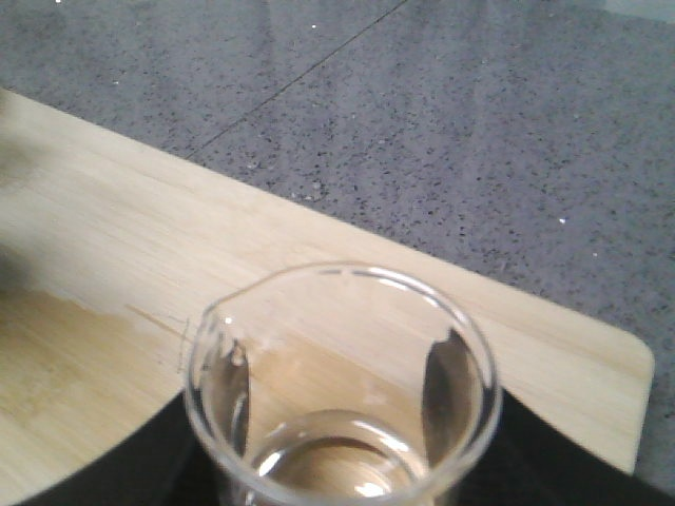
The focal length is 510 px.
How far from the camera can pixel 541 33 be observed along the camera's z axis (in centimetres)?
36.9

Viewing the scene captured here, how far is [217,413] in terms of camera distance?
0.283ft

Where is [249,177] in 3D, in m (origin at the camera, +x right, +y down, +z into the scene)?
(-0.045, -0.031, 0.251)

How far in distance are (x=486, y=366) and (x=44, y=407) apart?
4.81 inches

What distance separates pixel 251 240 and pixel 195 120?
127 mm

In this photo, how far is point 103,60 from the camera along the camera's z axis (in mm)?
345

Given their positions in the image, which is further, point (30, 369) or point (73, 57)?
point (73, 57)

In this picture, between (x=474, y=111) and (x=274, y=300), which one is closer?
(x=274, y=300)

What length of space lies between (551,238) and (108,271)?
173mm

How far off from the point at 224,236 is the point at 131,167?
2.57 inches

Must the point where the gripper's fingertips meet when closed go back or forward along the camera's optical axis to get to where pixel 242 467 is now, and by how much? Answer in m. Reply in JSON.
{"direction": "back", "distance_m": 0.038}

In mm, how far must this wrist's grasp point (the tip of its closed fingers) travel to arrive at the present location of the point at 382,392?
10

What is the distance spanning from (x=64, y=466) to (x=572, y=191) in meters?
0.22

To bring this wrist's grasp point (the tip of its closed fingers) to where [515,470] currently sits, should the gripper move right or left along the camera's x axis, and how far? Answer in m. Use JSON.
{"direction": "right", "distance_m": 0.022}

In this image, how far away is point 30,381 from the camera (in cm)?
15.1

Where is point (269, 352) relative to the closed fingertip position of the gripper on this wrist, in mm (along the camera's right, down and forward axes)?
(-16, -8, -7)

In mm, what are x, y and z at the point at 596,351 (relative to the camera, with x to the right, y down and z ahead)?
(76, 33, 155)

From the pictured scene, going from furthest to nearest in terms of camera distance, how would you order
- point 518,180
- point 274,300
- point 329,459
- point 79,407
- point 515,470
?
point 518,180
point 79,407
point 329,459
point 274,300
point 515,470

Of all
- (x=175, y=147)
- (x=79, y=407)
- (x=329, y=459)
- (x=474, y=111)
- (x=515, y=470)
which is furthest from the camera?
(x=474, y=111)

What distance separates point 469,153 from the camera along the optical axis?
26.3 centimetres

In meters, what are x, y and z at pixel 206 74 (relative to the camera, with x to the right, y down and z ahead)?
(-0.086, -0.106, 0.329)

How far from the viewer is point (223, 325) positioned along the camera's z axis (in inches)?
4.05

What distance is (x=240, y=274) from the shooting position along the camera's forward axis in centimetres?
18.0

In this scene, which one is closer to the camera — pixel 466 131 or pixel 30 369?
pixel 30 369

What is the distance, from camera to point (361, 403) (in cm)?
12.4

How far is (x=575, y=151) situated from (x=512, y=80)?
0.255 feet

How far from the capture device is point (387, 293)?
0.10 metres
